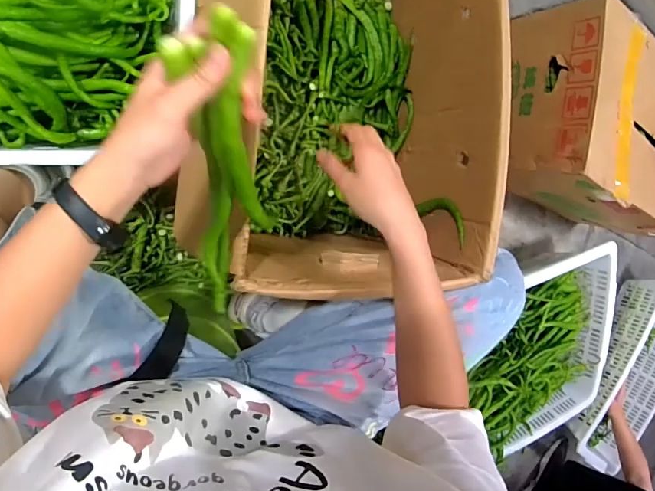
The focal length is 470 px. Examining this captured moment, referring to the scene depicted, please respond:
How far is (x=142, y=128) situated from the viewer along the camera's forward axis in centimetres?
28.1

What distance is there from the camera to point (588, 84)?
626 millimetres

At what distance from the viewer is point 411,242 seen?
435mm

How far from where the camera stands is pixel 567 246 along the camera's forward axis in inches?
45.49

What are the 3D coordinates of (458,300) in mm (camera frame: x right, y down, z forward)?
(176, 74, 606)

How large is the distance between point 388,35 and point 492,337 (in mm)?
533

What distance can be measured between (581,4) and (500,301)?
53.7 cm

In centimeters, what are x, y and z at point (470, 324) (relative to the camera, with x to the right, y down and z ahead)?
(19.1, 10.4, 59.0)

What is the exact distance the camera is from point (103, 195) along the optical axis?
0.291 meters

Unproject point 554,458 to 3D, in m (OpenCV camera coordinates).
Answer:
(0.822, 0.724, 1.359)

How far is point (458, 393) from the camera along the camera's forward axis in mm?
448

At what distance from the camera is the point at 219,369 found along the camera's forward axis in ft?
1.710

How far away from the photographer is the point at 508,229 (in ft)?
3.537

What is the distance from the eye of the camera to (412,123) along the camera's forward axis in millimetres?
778
